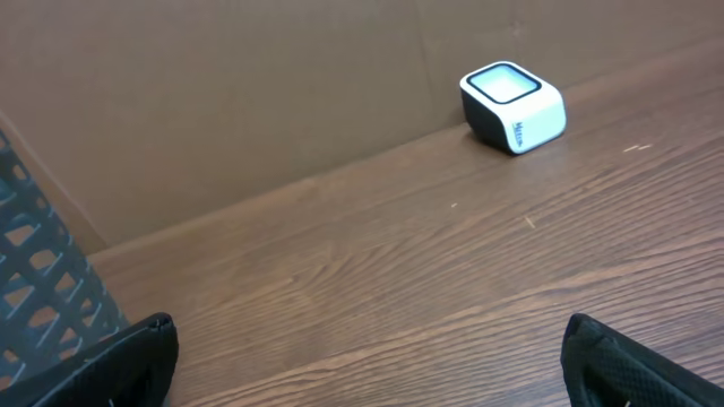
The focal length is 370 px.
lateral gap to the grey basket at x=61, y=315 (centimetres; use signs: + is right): -17.8
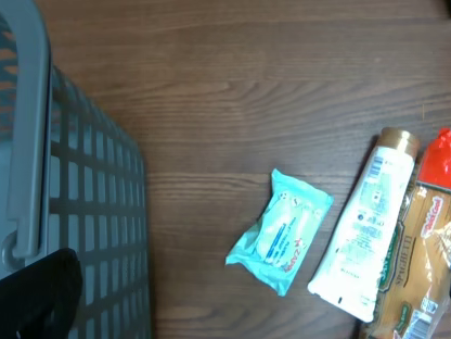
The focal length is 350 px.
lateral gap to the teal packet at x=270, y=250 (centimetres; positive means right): 1.1
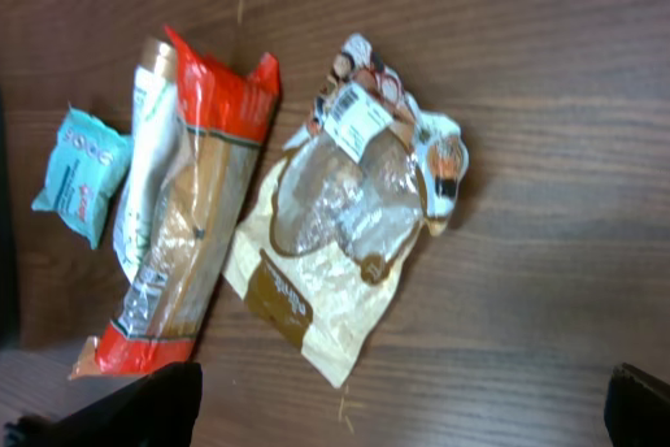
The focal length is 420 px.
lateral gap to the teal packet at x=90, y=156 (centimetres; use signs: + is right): -29.9
